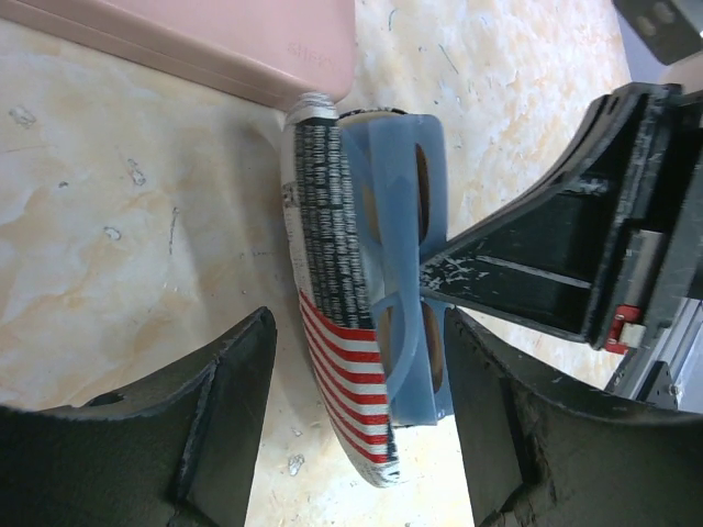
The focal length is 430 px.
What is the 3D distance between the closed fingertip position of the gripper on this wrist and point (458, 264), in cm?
6.6

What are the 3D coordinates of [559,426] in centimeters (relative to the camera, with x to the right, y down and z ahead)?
(3.0, 2.4, 6.3)

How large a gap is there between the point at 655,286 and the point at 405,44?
204mm

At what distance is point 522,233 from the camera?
0.18 meters

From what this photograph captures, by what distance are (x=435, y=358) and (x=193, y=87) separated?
0.17 metres

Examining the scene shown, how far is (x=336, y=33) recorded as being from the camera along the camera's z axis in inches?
7.79

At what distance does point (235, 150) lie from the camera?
193 millimetres

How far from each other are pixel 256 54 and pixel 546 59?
32.6cm

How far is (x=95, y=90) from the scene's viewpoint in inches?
6.27

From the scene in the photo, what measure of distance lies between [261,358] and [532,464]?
84 mm

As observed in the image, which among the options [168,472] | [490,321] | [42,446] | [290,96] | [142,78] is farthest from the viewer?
[490,321]

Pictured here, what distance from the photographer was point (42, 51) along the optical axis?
0.15 m

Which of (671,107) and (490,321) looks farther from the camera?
(490,321)

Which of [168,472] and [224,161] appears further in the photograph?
[224,161]

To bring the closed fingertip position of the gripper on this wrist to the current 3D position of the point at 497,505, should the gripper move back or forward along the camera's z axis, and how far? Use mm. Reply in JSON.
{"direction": "back", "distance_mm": 57}

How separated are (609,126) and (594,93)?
36.4 centimetres

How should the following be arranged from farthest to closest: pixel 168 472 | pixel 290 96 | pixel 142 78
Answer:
pixel 290 96 > pixel 142 78 > pixel 168 472

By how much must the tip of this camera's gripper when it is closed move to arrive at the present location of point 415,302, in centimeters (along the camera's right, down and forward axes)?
(2.4, -0.3, 3.7)

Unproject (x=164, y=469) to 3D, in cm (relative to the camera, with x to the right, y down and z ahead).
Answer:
(-3.0, 3.2, 6.7)

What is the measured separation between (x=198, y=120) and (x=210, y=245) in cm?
5.4

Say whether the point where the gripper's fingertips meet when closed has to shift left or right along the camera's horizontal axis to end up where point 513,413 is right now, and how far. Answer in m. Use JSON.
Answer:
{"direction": "right", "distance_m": 0.029}

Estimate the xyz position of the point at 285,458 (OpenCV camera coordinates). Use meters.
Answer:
(-0.033, 0.090, 0.198)

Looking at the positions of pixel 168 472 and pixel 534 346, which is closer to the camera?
pixel 168 472

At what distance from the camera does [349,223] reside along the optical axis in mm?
144

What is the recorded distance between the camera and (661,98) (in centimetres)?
14.9

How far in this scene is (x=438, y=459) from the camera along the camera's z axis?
10.34 inches

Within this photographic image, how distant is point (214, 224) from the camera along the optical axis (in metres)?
0.18
